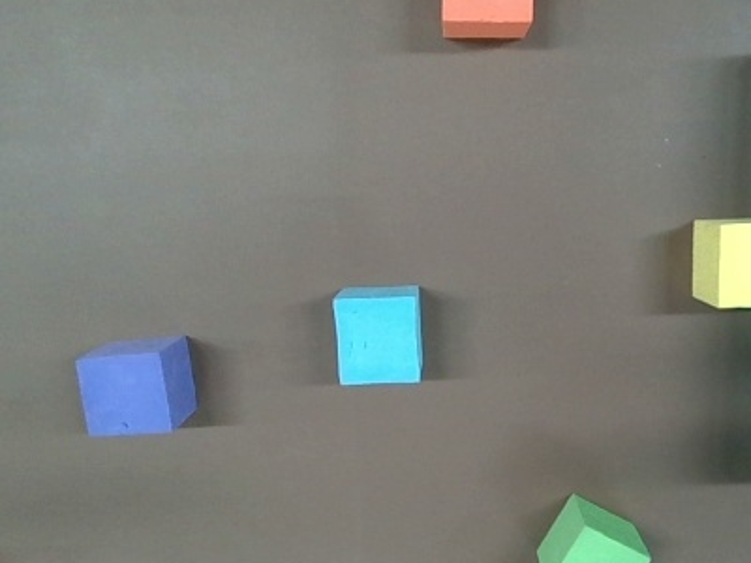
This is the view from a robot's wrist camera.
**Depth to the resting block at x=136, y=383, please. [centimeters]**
52.0 cm

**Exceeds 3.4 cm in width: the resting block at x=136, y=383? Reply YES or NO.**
YES

